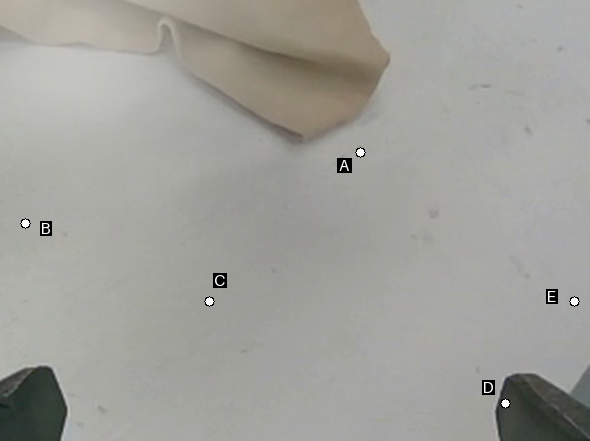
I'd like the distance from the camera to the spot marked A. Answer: Maybe 15.7 inches.
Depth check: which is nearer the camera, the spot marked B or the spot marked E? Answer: The spot marked B is the nearer one.
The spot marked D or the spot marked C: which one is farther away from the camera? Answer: That would be the spot marked C.
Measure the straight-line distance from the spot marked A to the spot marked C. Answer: Around 4.7 inches, point to point.
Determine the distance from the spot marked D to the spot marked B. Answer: ~8.7 inches
